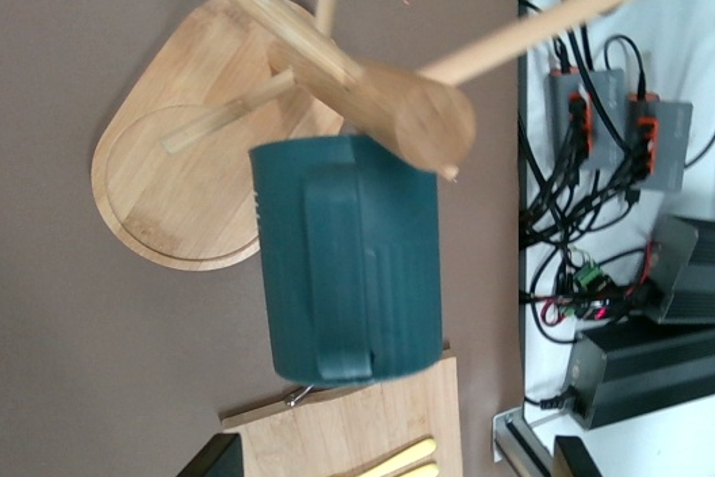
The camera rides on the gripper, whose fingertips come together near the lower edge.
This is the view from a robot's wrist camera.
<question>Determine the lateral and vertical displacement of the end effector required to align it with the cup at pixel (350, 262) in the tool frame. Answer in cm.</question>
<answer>left 1.8 centimetres; up 6.2 centimetres</answer>
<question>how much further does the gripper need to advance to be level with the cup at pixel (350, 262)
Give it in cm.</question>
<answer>2.5 centimetres</answer>
